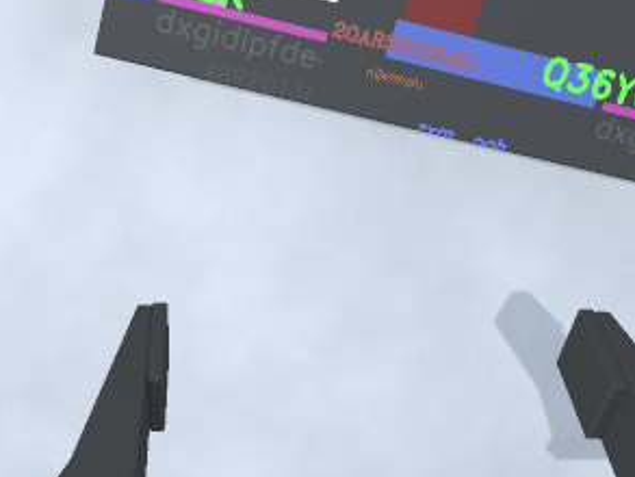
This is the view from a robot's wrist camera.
**Range to point (369, 213)?**
264 mm.

**Range to point (269, 252)?**
263 mm.

**Range to point (551, 137)?**
233 mm.

**Range to point (302, 165)?**
255 mm.

**Range to point (423, 402)?**
292 mm.

**Range to point (144, 59)?**
205 mm.

